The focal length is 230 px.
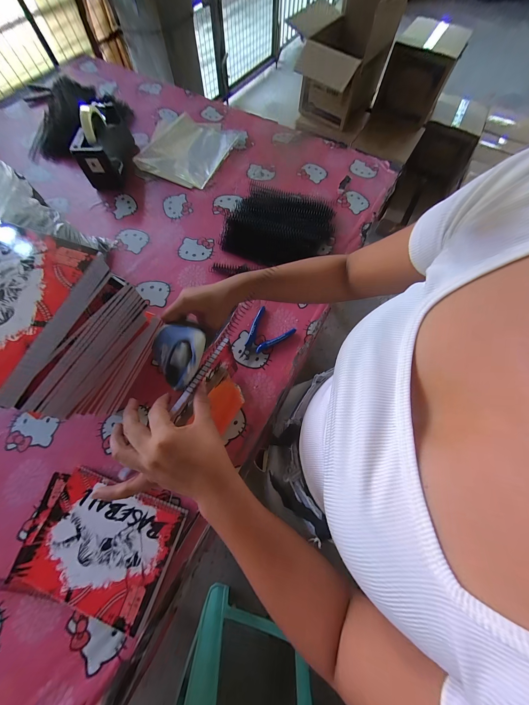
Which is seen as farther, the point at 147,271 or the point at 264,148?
the point at 264,148

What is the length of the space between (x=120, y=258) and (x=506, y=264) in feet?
2.112

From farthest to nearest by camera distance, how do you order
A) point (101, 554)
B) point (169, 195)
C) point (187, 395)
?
point (169, 195) > point (101, 554) > point (187, 395)

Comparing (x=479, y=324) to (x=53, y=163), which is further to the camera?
(x=53, y=163)

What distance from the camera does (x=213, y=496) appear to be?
22.8 centimetres

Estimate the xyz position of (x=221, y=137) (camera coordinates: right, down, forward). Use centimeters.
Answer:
(-13.3, -66.1, 71.8)

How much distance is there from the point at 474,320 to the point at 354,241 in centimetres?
49.8

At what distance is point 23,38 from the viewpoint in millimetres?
1084

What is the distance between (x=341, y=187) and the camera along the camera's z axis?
63.5 centimetres

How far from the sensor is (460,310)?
0.159 metres

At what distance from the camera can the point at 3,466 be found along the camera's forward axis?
392mm

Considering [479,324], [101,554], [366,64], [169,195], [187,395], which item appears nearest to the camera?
[479,324]

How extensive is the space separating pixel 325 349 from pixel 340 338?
0.123m

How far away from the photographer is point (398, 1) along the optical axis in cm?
118.8

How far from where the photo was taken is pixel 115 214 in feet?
1.934

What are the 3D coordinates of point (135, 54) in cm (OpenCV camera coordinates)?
(-80.1, -185.4, 145.2)

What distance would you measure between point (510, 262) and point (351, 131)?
2.016 m

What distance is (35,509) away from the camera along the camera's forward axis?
37.2cm

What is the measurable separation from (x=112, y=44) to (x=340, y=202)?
2.060 metres

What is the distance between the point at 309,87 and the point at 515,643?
6.949 ft

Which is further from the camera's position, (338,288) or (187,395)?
(338,288)

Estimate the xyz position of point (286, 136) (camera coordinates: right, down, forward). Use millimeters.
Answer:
(67, -658, 711)

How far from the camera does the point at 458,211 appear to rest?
18.7 cm
